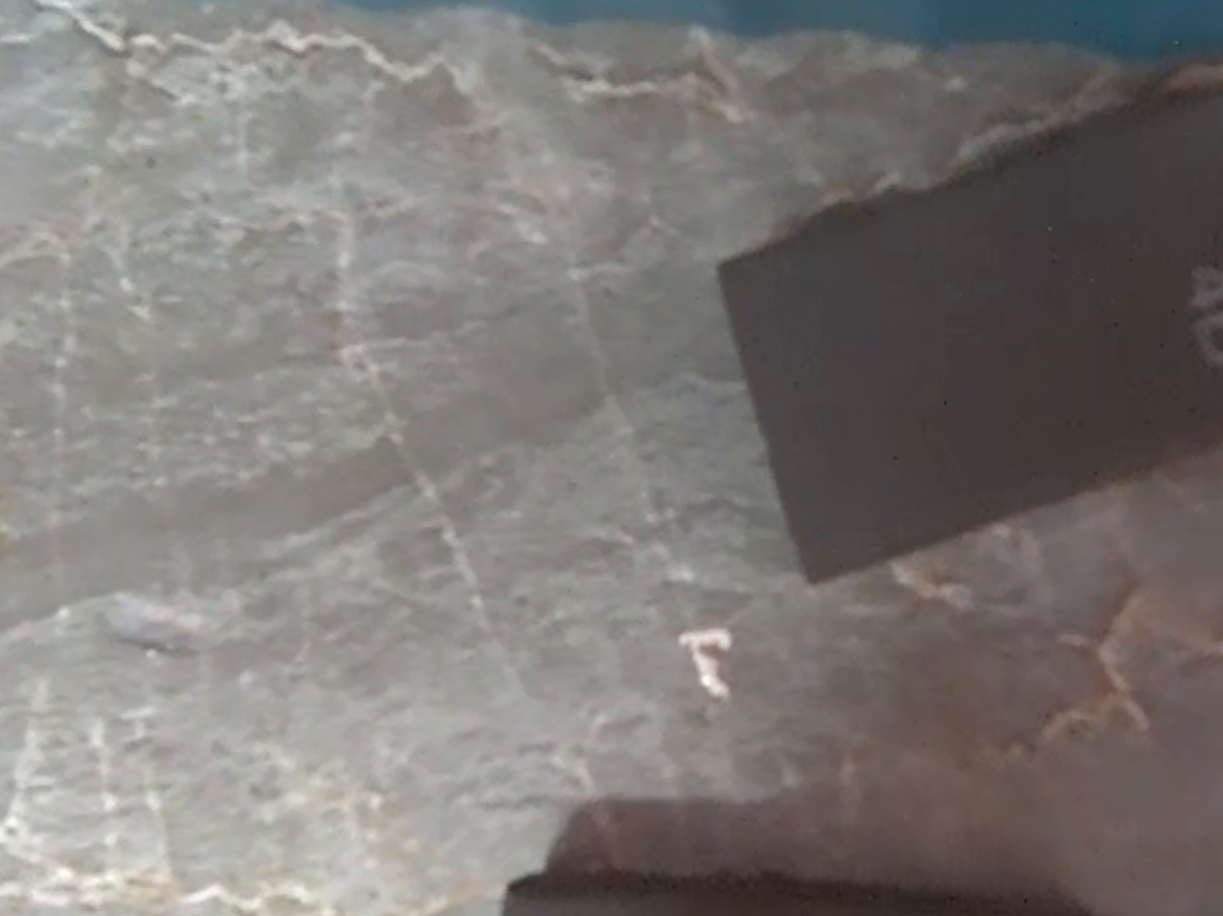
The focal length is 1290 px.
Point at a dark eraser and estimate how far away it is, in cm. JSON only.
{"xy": [1006, 340], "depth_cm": 9.8}
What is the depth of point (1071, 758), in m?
0.103
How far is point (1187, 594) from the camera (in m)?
0.103
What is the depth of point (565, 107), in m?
0.113
